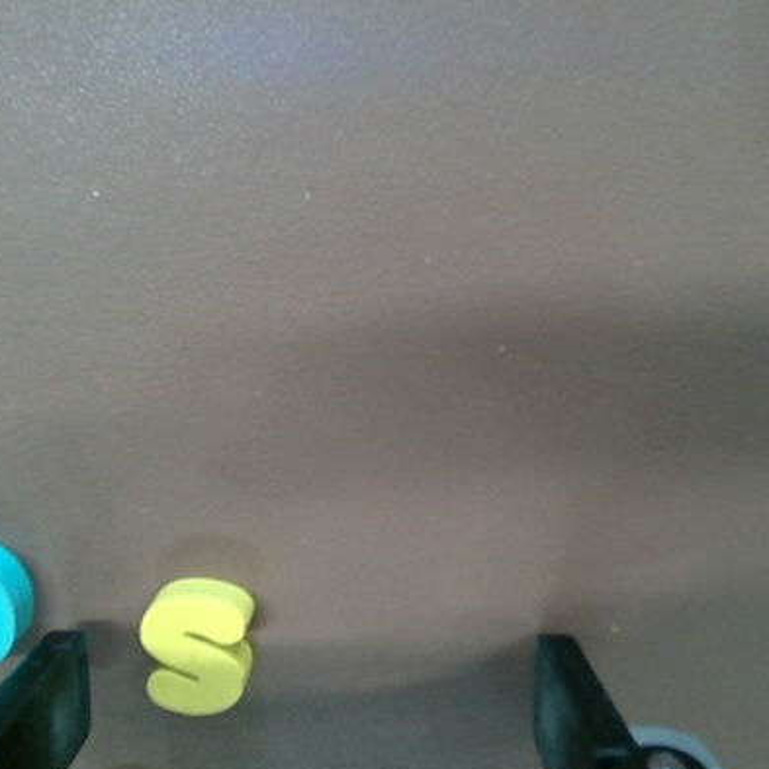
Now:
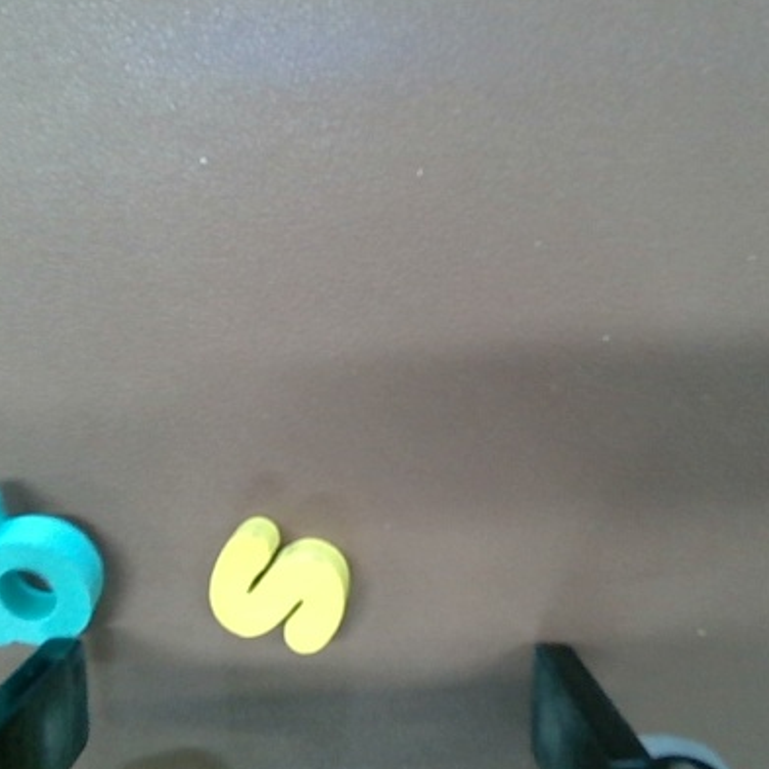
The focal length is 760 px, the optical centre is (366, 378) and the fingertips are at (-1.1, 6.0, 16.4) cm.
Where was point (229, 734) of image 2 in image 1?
[169, 750]
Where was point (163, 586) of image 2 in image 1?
[101, 600]
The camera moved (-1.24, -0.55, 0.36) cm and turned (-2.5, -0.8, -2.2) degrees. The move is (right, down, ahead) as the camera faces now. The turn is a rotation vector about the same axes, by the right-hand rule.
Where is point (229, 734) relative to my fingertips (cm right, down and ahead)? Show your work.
Same point in image 1: (169, 750)
Lens distortion: small
Without the rotation = (169, 750) rotated by (2.5, 0.8, 2.2) degrees = (171, 701)
Disparity in x = 171 − 229 = -58 px
Pixels from centre = 171 − 366 = -195 px
Depth = (focal length × move right − pixels from centre × move ahead) / disparity = (760 × (-1.24) − (-195) × 0.36) / (-58) = (-942.4 − (-70.2)) / (-58) = -872.2 / (-58) = 15.0 cm
Right of the camera = (x − centre x) × depth / focal length = (229 − 366) × 15.0 / 760 = -2.7 cm
Down from the camera = (y − centre y) × depth / focal length = (734 − 378) × 15.0 / 760 = 7.0 cm
From the fingertips = (right, down, depth) − fingertips = (-2.7, 7.0, 15.0) − (-1.1, 6.0, 16.4) = (-1.6, 1.0, -1.4) cm
Between the fingers? yes
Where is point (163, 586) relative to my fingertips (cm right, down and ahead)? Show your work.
Same point in image 1: (101, 600)
Lens distortion: small
Without the rotation = (101, 600) rotated by (2.5, 0.8, 2.2) degrees = (108, 554)
Disparity in x = 108 − 163 = -55 px
Pixels from centre = 108 − 366 = -258 px
Depth = (focal length × move right − pixels from centre × move ahead) / disparity = (760 × (-1.24) − (-258) × 0.36) / (-55) = (-942.4 − (-92.88)) / (-55) = -849.52 / (-55) = 15.4 cm
Right of the camera = (x − centre x) × depth / focal length = (163 − 366) × 15.4 / 760 = -4.1 cm
Down from the camera = (y − centre y) × depth / focal length = (586 − 378) × 15.4 / 760 = 4.2 cm
From the fingertips = (right, down, depth) − fingertips = (-4.1, 4.2, 15.4) − (-1.1, 6.0, 16.4) = (-3.0, -1.8, -1.0) cm
Between the fingers? no
